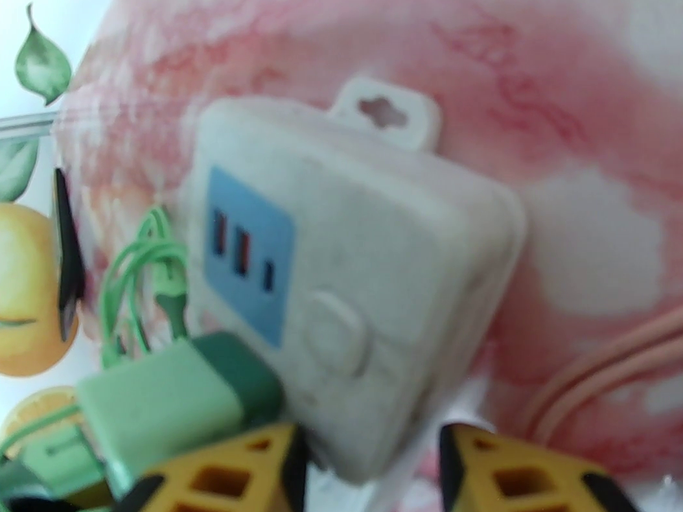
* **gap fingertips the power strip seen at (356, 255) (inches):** 2
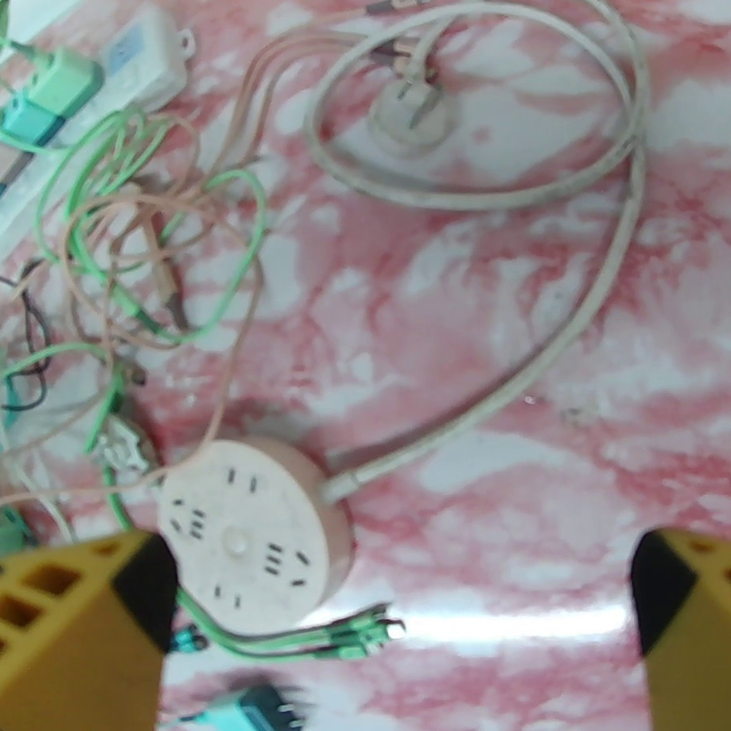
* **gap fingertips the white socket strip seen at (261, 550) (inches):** 6
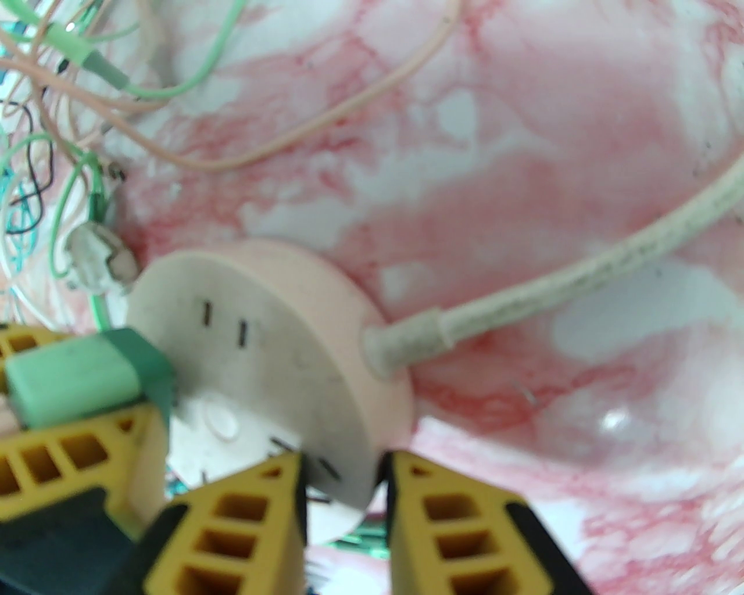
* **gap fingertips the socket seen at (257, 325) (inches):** 2
